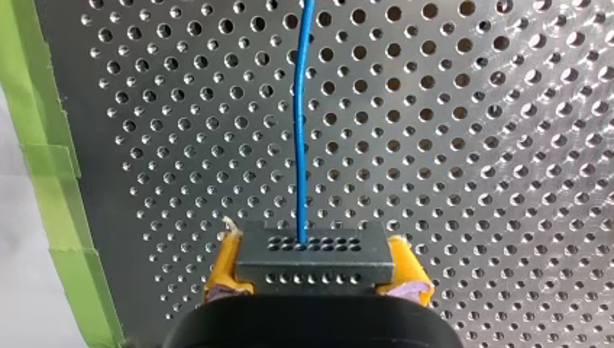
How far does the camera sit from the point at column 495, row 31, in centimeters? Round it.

~25 centimeters.

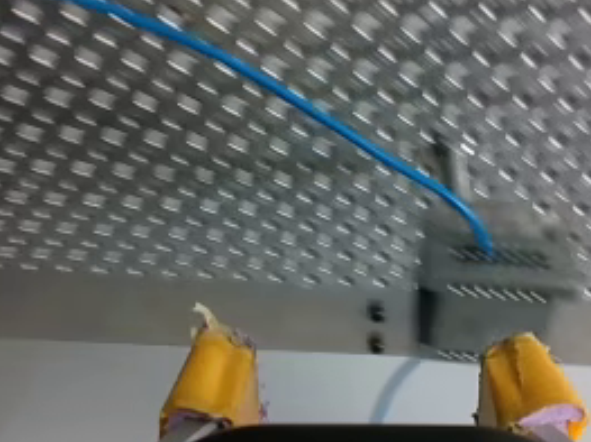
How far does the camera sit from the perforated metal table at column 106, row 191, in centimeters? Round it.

~36 centimeters.

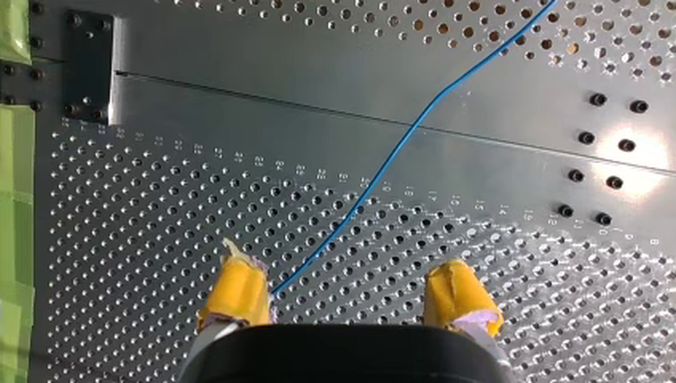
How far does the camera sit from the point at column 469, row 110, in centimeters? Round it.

~39 centimeters.

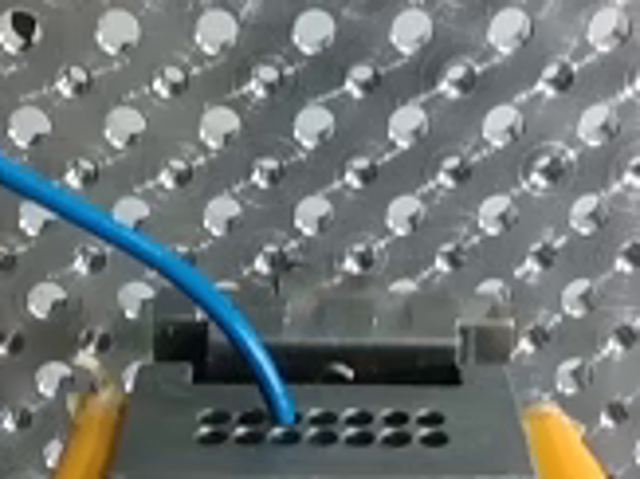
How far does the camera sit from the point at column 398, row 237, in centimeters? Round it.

~26 centimeters.

